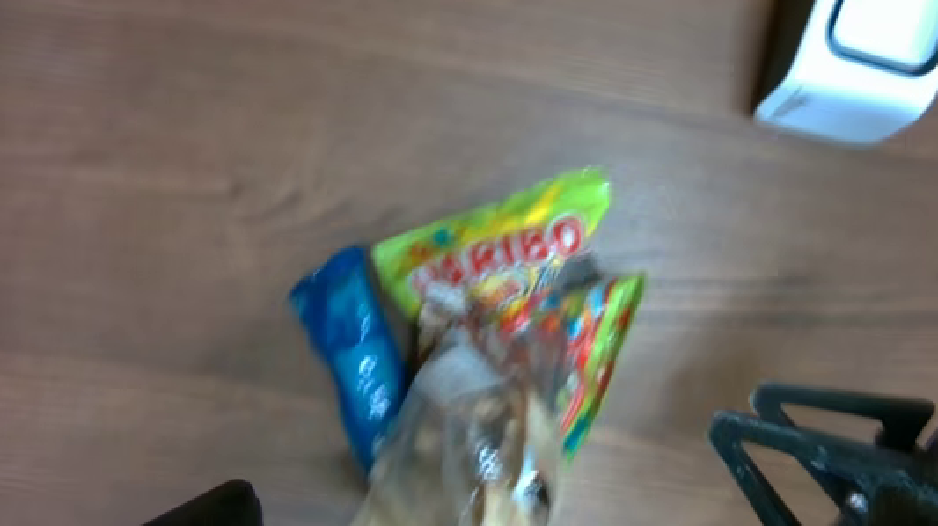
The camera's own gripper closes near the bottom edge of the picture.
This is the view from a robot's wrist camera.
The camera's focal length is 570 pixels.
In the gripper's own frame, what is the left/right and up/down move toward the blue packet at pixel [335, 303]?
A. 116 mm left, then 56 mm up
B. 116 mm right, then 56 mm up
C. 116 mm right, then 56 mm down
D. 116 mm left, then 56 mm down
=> D
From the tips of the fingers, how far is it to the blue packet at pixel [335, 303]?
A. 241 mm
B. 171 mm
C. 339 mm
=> A
